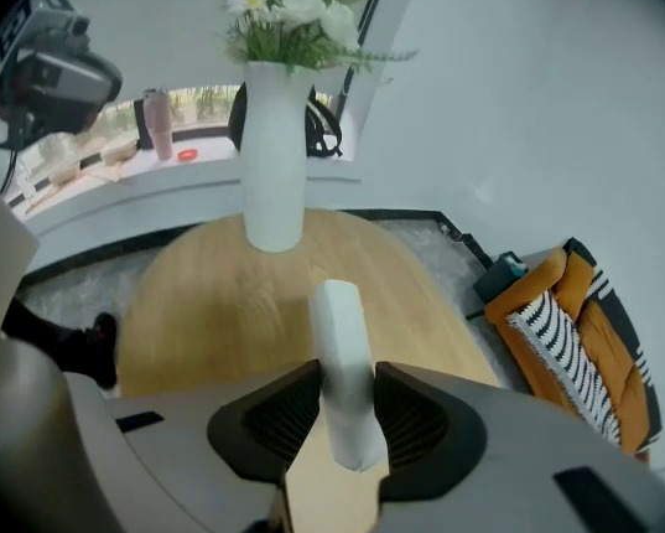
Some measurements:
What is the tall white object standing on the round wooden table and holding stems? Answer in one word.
Vase
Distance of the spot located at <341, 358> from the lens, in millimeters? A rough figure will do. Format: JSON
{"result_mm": 98}
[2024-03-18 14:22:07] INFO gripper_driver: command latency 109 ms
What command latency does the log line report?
The log line reports a command latency of 109 ms.
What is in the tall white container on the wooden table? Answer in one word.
Flowers
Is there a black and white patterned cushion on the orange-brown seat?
Yes, a black and white patterned cushion is on the seat.
